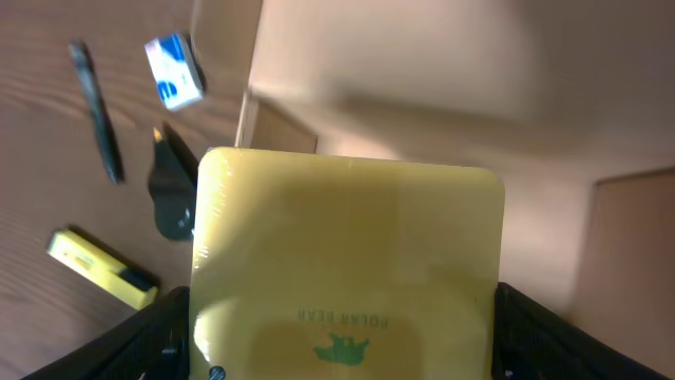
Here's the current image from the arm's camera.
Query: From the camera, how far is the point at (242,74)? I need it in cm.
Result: ~27.4 centimeters
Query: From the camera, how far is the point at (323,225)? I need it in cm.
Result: ~8.7 centimeters
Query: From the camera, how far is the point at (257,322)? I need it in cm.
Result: ~8.6 centimeters
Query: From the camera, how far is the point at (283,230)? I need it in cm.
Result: ~8.7 centimeters
